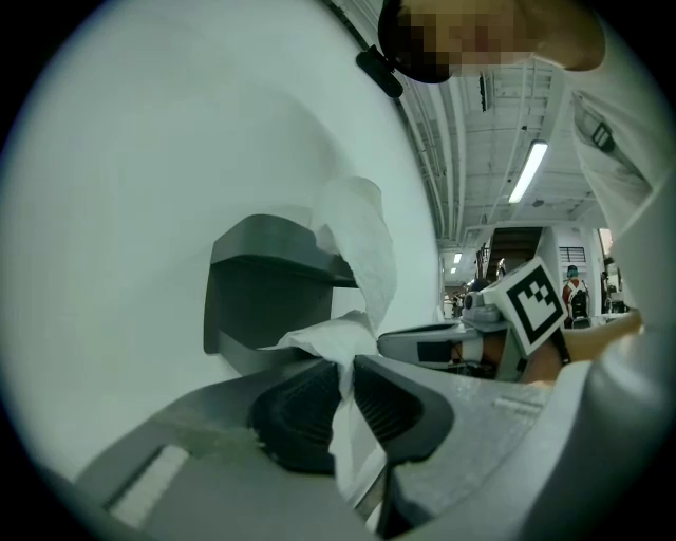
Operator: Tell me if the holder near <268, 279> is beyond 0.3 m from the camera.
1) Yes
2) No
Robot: 2) No
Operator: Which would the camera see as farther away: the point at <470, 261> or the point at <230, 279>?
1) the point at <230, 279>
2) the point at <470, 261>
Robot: 2) the point at <470, 261>
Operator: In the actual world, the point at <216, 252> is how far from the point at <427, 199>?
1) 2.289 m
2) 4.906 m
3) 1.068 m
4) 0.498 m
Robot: 1) 2.289 m
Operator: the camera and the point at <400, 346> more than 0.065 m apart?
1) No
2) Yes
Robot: 2) Yes
